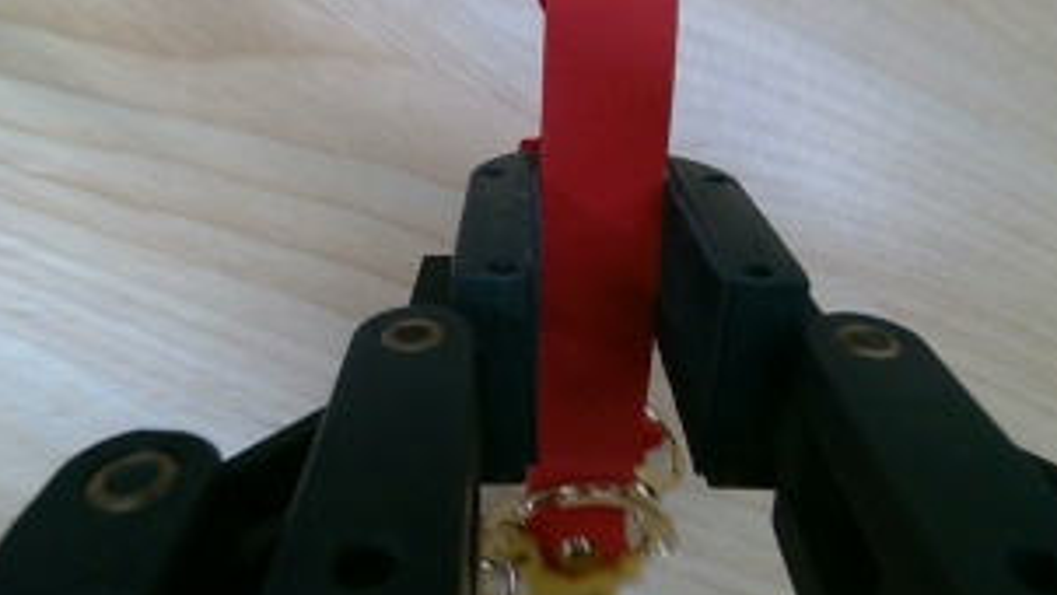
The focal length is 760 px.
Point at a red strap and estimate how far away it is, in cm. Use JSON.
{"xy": [610, 292], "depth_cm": 9.7}
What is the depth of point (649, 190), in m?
0.095
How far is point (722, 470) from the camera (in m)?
0.081
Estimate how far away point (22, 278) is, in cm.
15.0
